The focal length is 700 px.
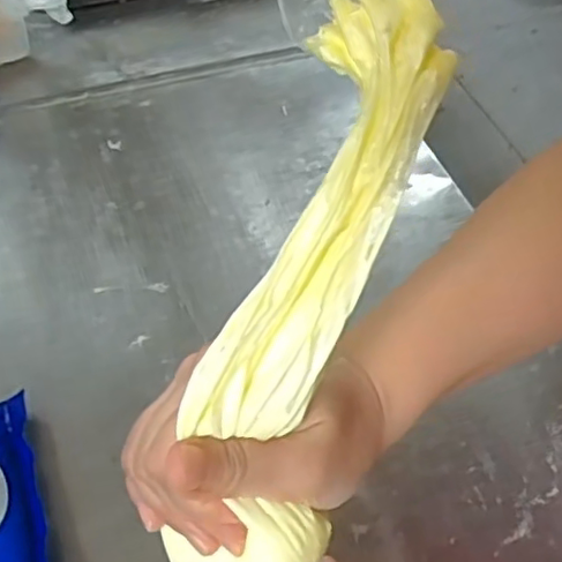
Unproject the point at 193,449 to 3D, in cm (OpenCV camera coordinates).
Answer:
(-2.8, 5.4, 22.7)

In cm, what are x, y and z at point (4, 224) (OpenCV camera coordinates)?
(-22.9, -4.7, 59.3)

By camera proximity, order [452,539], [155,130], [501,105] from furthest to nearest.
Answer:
1. [501,105]
2. [155,130]
3. [452,539]

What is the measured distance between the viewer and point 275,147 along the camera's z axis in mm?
661

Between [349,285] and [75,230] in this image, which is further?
[75,230]

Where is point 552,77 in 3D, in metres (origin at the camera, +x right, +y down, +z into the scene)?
(0.794, -0.594, 1.994)

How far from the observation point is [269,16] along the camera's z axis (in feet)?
2.530

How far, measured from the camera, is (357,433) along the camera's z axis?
0.271 meters

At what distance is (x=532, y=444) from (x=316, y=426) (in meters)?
0.298

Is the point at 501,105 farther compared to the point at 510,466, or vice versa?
the point at 501,105

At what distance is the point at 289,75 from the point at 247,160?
0.138 metres

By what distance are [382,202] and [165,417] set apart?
0.109 meters

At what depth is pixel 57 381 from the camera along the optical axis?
1.657 ft

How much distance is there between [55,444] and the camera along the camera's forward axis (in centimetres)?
48.0

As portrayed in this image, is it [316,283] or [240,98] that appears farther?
[240,98]

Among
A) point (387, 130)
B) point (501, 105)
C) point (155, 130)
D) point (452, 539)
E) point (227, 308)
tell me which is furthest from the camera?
point (501, 105)

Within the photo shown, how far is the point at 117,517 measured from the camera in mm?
450

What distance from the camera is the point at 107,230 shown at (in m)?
0.589

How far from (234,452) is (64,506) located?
268 mm

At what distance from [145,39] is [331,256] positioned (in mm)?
588

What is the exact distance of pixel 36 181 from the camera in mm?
622

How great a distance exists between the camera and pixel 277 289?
0.228 metres

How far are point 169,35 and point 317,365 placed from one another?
23.75 inches
